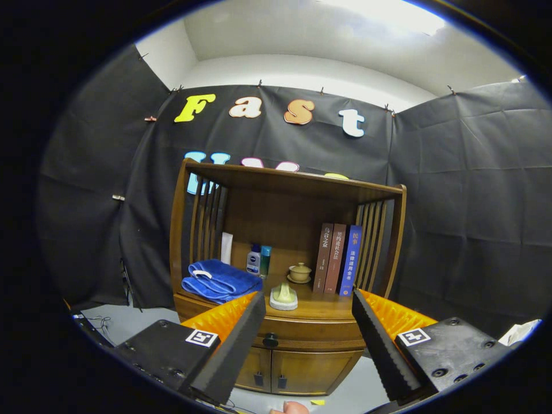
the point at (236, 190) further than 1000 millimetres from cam no
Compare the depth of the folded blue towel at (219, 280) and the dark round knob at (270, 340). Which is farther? the folded blue towel
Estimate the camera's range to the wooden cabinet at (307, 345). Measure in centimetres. about 34.8 centimetres
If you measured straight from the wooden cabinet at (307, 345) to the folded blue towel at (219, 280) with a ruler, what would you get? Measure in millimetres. about 298 millimetres
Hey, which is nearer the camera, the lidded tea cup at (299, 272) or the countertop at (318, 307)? the countertop
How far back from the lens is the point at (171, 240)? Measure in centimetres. about 40.8 centimetres
